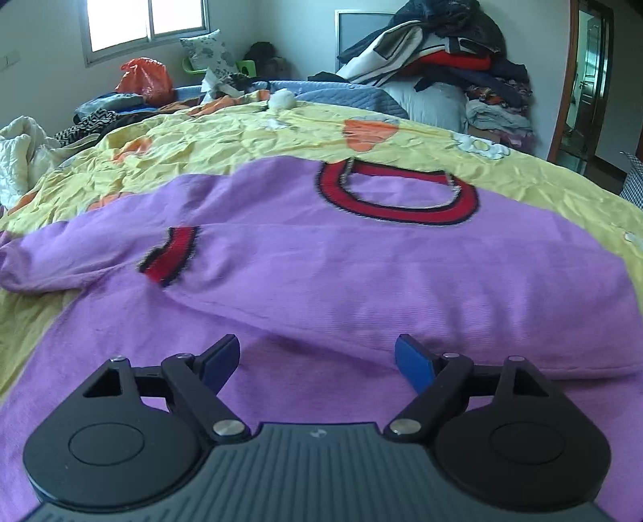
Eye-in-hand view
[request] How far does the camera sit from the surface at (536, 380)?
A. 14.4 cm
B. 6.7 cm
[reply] B
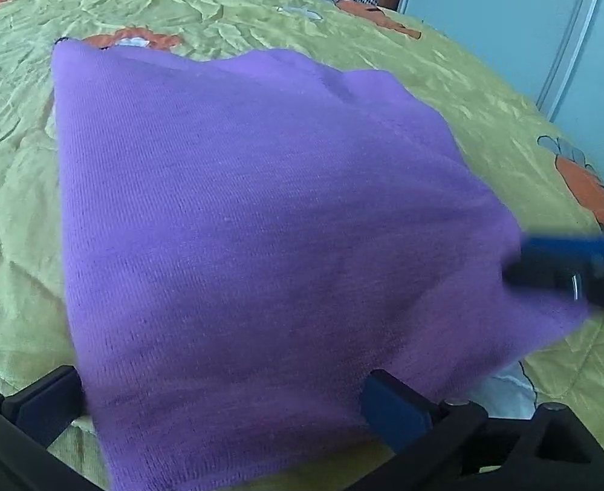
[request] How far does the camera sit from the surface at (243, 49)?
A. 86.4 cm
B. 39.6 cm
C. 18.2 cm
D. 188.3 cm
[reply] B
